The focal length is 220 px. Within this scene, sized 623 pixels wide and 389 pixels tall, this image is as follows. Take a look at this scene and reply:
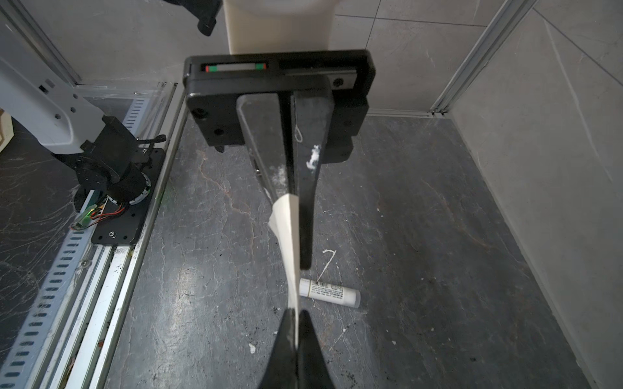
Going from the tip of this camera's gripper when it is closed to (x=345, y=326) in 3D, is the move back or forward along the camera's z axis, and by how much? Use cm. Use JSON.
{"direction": "forward", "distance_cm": 24.8}

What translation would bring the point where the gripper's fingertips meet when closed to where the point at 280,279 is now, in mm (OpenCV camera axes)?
(-29, 84, 275)

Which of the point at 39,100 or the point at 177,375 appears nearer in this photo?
the point at 39,100

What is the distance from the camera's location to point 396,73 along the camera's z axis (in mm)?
583

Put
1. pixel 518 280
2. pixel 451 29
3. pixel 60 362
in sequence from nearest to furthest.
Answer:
pixel 60 362 → pixel 518 280 → pixel 451 29

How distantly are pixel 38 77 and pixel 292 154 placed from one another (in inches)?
13.02

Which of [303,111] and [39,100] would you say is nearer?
[303,111]

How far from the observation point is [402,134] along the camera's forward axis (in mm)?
560

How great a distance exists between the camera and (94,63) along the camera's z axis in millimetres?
544

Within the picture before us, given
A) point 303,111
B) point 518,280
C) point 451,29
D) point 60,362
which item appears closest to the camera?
point 303,111

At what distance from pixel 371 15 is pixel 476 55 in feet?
0.953

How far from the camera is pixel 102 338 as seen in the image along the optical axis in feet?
1.044

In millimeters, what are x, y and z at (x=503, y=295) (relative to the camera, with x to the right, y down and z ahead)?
(362, 166, 384)

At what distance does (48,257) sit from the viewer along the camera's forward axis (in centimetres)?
35.6

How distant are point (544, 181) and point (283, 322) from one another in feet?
1.920

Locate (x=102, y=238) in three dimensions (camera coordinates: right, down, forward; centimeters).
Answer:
(-33.1, 6.9, 37.1)

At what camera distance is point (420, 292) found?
376mm

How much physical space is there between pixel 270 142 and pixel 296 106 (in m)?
0.021

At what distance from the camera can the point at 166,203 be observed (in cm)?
42.1

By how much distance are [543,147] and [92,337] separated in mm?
822

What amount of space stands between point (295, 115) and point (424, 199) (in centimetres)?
46.0

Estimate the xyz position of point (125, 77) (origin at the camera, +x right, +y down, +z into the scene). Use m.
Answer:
(-0.454, -0.291, 0.577)

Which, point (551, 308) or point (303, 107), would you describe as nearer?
point (303, 107)

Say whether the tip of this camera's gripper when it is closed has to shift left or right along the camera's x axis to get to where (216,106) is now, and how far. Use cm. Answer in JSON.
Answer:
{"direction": "left", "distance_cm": 4.0}

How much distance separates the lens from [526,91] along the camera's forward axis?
0.451m

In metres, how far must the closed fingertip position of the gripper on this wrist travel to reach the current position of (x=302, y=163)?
0.064

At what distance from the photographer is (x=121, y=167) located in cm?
33.5
